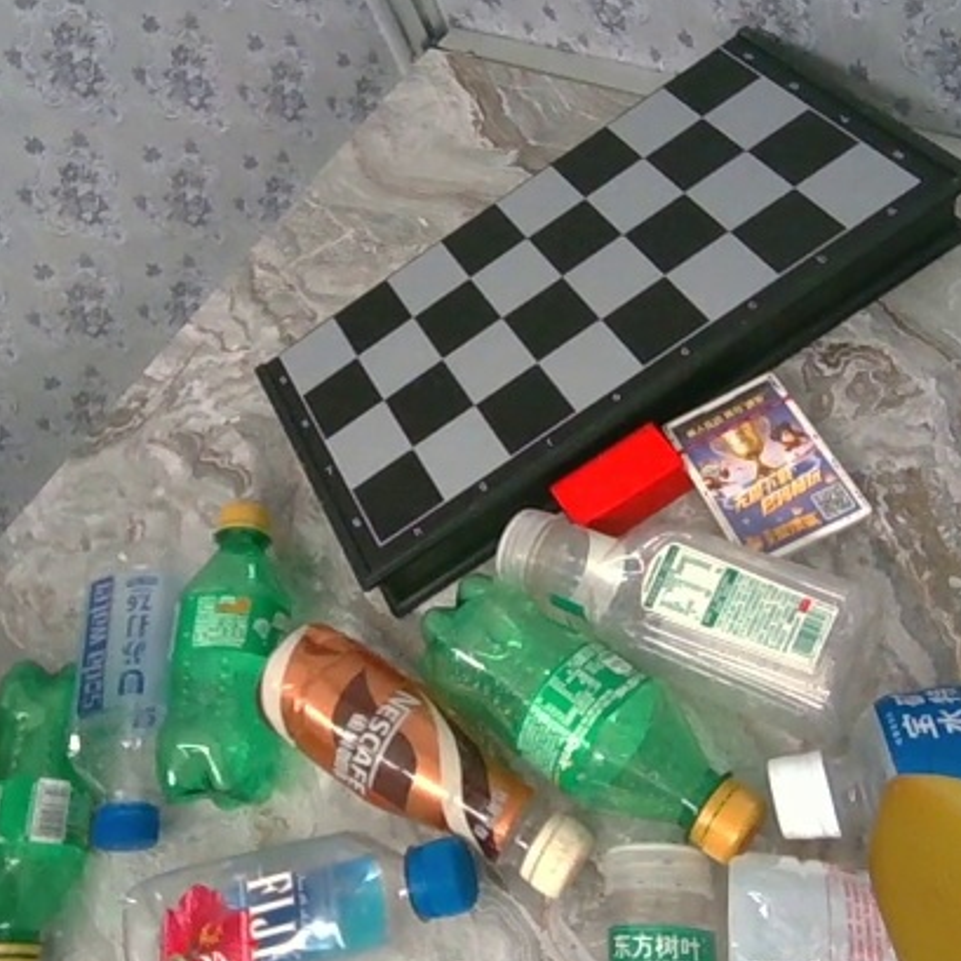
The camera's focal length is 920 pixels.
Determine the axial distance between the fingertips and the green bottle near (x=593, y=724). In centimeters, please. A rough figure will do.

22 cm more.

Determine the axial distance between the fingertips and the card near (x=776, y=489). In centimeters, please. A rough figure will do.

31 cm more.

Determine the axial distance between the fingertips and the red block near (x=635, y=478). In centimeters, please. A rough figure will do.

33 cm more.

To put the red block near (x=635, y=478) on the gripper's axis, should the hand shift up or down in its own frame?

Shift down.

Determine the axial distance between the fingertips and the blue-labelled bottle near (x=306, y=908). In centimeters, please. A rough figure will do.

20 cm more.

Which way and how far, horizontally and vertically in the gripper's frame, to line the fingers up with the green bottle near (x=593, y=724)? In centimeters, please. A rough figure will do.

Shift 7 cm right and 17 cm down.

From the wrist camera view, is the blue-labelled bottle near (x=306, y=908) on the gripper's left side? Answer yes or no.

Yes.

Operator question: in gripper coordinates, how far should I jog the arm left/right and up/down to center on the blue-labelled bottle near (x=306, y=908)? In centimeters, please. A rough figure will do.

Shift 4 cm left and 26 cm down.

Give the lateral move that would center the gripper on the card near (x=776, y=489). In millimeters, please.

About 168 mm right, I think.

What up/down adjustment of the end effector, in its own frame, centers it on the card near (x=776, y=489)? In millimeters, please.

It's 112 mm down in the gripper's frame.

